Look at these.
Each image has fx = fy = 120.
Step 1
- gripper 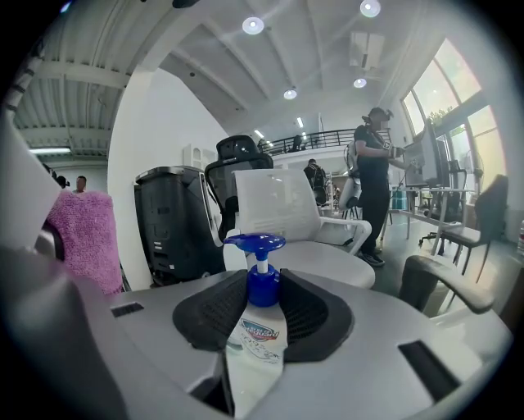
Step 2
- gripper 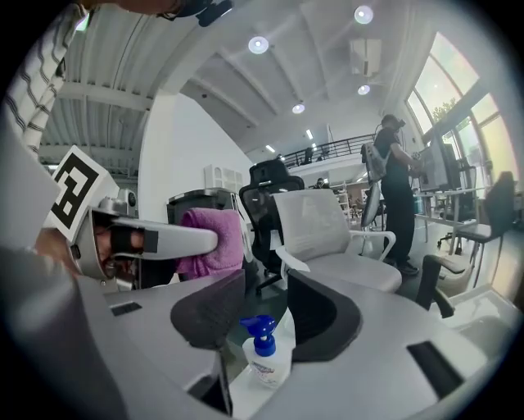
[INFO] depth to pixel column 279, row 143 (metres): 6.0
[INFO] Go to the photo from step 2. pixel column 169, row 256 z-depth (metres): 0.1
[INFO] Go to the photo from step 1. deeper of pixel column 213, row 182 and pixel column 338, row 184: pixel column 338, row 184
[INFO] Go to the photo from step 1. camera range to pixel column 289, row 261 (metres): 0.5
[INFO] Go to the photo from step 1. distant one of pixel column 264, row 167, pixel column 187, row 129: pixel column 187, row 129
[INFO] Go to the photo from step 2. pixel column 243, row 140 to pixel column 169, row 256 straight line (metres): 7.1
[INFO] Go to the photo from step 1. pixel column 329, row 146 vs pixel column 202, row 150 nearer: pixel column 202, row 150
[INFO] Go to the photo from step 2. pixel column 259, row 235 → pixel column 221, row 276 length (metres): 1.0
